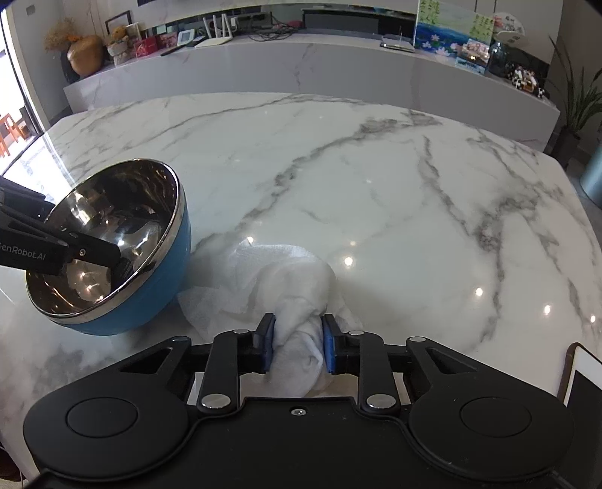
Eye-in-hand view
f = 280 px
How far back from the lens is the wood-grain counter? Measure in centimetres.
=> I can't see the wood-grain counter here.
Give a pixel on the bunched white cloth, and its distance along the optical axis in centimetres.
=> (294, 293), 13.4 cm
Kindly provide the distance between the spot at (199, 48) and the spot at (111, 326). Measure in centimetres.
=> 155.8 cm
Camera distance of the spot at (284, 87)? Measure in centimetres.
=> 123.3 cm
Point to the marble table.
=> (376, 180)
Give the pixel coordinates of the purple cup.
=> This photo doesn't show any purple cup.
